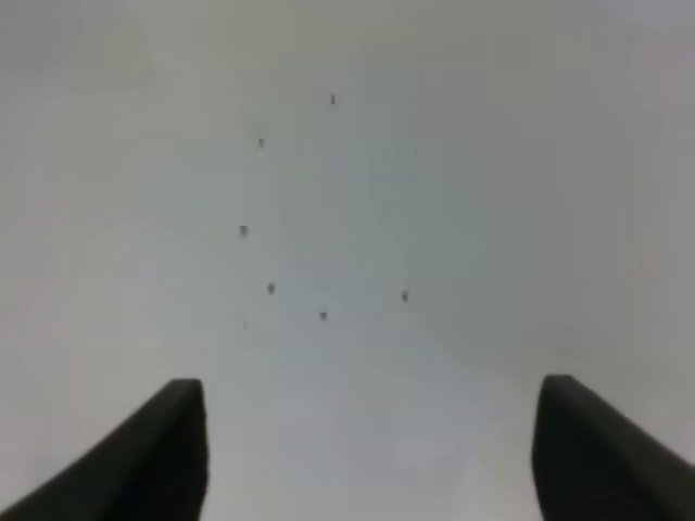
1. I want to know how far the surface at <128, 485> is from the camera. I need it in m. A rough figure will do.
0.09 m
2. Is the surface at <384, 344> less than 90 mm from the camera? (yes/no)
no
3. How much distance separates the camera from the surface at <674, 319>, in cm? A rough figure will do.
20 cm
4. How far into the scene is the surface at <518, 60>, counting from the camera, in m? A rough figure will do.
0.20 m
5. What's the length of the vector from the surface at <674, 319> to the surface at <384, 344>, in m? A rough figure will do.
0.09 m
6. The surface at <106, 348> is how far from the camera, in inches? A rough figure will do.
8 in
